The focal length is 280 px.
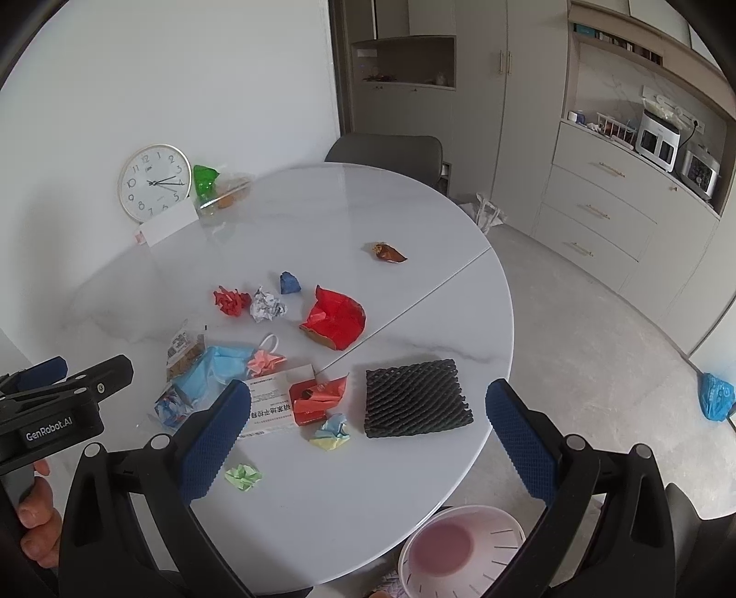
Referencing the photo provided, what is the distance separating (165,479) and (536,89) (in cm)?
204.6

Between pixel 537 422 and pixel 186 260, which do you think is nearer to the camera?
pixel 537 422

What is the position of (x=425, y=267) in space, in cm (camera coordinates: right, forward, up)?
(11.2, 53.8, 6.8)

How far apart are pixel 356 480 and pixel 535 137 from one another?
6.511 ft

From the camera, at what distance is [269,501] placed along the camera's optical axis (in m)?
0.268

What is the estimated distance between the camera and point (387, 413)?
0.328 m

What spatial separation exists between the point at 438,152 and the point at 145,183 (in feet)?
3.268

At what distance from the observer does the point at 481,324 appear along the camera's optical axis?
0.436 m

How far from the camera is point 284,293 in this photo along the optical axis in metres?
0.500

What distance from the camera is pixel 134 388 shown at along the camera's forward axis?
37.0 cm

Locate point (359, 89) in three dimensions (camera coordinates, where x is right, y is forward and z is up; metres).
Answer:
(-0.076, 2.209, 2.080)

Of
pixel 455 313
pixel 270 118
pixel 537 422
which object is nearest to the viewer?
pixel 537 422

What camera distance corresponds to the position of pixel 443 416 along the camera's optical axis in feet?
1.029

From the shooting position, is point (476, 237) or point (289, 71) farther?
point (289, 71)

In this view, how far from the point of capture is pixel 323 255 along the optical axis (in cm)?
58.1

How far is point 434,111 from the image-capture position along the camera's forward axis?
182.1 cm

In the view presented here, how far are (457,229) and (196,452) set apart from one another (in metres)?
0.658
